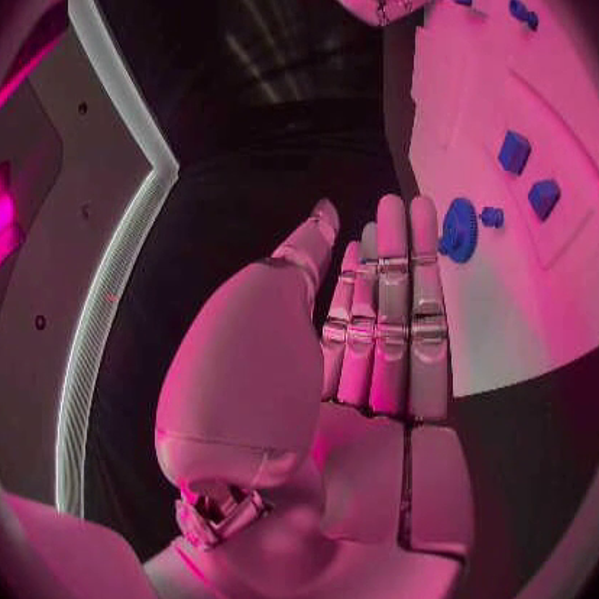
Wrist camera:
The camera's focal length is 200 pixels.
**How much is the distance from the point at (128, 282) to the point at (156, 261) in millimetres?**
301 mm

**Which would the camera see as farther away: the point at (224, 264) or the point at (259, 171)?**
The point at (259, 171)

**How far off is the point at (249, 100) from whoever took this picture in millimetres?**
850 mm

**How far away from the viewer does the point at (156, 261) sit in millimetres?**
975 mm

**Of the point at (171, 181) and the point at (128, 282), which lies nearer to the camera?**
The point at (128, 282)

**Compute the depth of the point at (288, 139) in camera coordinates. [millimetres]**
1017 mm

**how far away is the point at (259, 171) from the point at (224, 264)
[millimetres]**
484 mm

